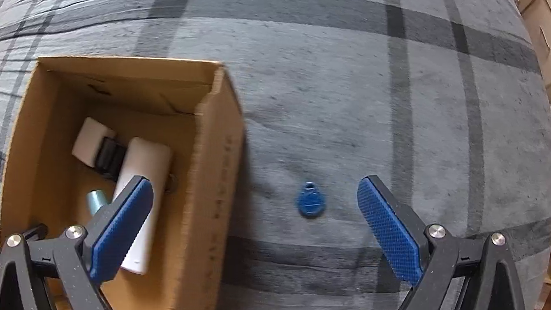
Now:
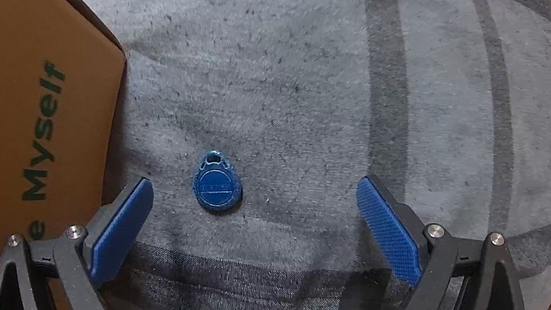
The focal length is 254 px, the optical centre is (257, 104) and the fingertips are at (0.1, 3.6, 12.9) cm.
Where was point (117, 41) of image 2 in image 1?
[241, 113]
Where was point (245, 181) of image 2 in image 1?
[327, 197]
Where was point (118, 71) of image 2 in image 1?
[241, 133]
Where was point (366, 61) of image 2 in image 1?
[390, 127]
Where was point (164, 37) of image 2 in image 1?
[271, 112]
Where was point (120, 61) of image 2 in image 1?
[243, 126]
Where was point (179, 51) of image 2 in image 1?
[283, 122]
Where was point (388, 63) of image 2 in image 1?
[402, 127]
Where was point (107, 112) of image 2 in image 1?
[237, 160]
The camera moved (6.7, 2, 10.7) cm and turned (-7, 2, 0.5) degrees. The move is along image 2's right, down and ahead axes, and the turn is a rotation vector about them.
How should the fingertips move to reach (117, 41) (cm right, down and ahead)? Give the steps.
Match in image 1: (241, 113)
Lens distortion: too large to triangulate
Estimated depth: about 14.2 cm
Right of the camera: about -9.0 cm
Down from the camera: about -4.1 cm
Offset = (right, down, depth) - fingertips = (-9.0, -4.1, 14.2) - (0.1, 3.6, 12.9) = (-9.1, -7.7, 1.3) cm
Is that point where the fingertips would close? no
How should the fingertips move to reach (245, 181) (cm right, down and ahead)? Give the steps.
Match in image 1: (327, 197)
Lens distortion: too large to triangulate
Estimated depth: about 13.5 cm
Right of the camera = (x - centre x) * depth / focal length = (245 - 257) * 13.5 / 254 = -0.6 cm
Down from the camera = (y - centre y) * depth / focal length = (181 - 104) * 13.5 / 254 = 4.1 cm
Offset = (right, down, depth) - fingertips = (-0.6, 4.1, 13.5) - (0.1, 3.6, 12.9) = (-0.7, 0.5, 0.6) cm
Is that point where the fingertips would close? yes
